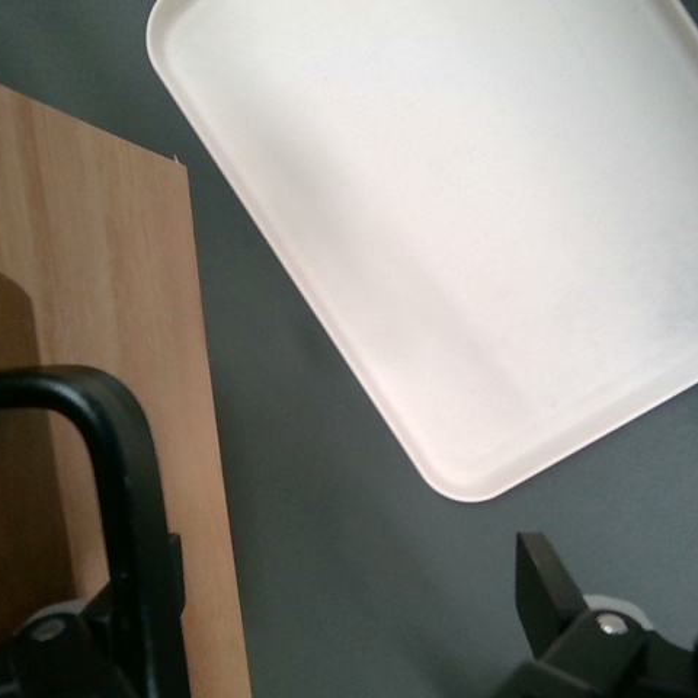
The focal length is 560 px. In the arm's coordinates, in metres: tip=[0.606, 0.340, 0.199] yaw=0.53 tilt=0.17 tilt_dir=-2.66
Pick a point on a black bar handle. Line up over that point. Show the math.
Black bar handle: pixel (105, 436)
Where the gripper would land: (424, 391)
Error right in the image ≈ -0.037 m
Error up in the image ≈ 0.042 m, ignoring height (the point only appears below the landing spot because of the viewpoint)
Image right, in the arm's axes = (cos(yaw), sin(yaw)) = (cos(0.53), sin(0.53)) = (0.863, 0.506)
Image up, in the arm's axes = (-sin(yaw), cos(yaw)) = (-0.506, 0.863)
Move = error right · image right + error up · image up = -0.037 · (0.863, 0.506) + 0.042 · (-0.506, 0.863) = (-0.053, 0.018) m
Target = tip + move = (0.606, 0.340) + (-0.053, 0.018) = (0.553, 0.358) m
Length of the move = √((-0.053)² + 0.018²) = 0.056 m
Lined up to begin with (within 0.02 m)? 0.056 ≥ 0.02, so no
